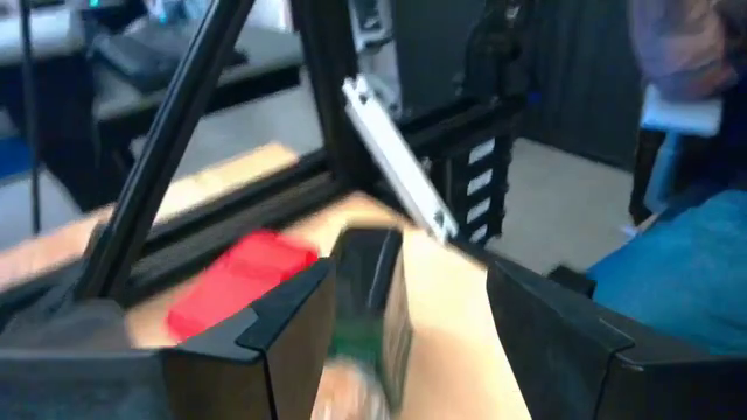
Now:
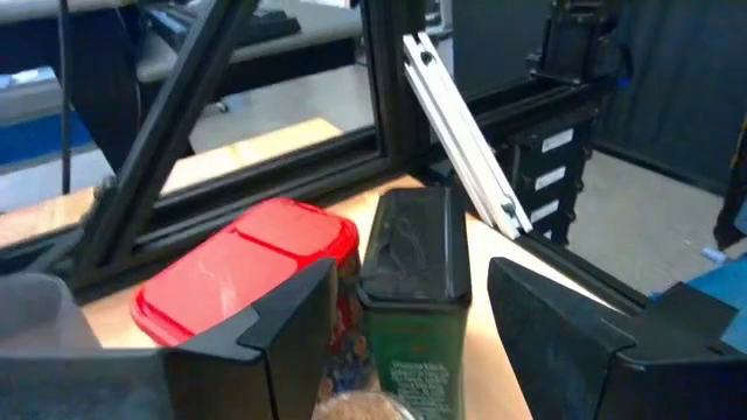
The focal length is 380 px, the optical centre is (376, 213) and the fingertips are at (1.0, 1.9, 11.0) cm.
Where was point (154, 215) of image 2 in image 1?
[143, 250]
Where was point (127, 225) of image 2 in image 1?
[123, 262]
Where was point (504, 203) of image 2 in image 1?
[436, 212]
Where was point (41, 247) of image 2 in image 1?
[37, 289]
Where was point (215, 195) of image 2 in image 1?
[193, 226]
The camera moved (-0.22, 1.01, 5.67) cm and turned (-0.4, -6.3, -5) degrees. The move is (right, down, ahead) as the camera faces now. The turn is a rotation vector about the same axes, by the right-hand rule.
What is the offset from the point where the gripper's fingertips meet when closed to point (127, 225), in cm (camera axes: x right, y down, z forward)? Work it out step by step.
Match in image 1: (123, 262)
Lens distortion: small
With the camera's turn undone = (123, 262) rotated by (0.4, 6.3, 5) degrees = (177, 237)
Shift in x = 177 - 127 = 50 px
Pixels from centre = 177 - 376 = -199 px
Depth = (focal length × move right - pixels from centre × move ahead) / shift = (380 × (-0.22) - (-199) × 5.67) / 50 = (-83.6 - (-1128.33)) / 50 = 1044.73 / 50 = 20.9 cm
Right of the camera = (x - centre x) × depth / focal length = (127 - 376) × 20.9 / 380 = -13.7 cm
Down from the camera = (y - centre y) × depth / focal length = (225 - 213) × 20.9 / 380 = 0.7 cm
Offset = (right, down, depth) - fingertips = (-13.7, 0.7, 20.9) - (1.0, 1.9, 11.0) = (-14.7, -1.2, 9.9) cm
Between the fingers? no
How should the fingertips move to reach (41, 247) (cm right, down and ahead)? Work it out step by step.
Match in image 1: (37, 289)
Lens distortion: small
With the camera's turn undone = (37, 289) rotated by (0.4, 6.3, 5) degrees = (101, 254)
Shift in x = 101 - 41 = 60 px
Pixels from centre = 101 - 376 = -275 px
Depth = (focal length × move right - pixels from centre × move ahead) / shift = (380 × (-0.22) - (-275) × 5.67) / 60 = (-83.6 - (-1559.25)) / 60 = 1475.65 / 60 = 24.6 cm
Right of the camera ≈ -22.0 cm
Down from the camera ≈ 2.3 cm
Offset = (right, down, depth) - fingertips = (-22.0, 2.3, 24.6) - (1.0, 1.9, 11.0) = (-23.0, 0.4, 13.6) cm
Between the fingers? no
